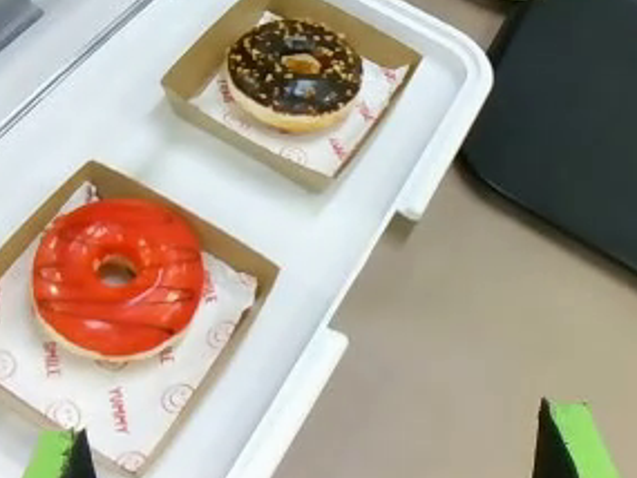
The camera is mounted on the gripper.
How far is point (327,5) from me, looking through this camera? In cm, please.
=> 57.3 centimetres.
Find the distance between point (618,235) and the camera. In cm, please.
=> 56.1 centimetres.
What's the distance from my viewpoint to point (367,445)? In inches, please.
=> 17.1 inches.
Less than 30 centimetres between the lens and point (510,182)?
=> No.
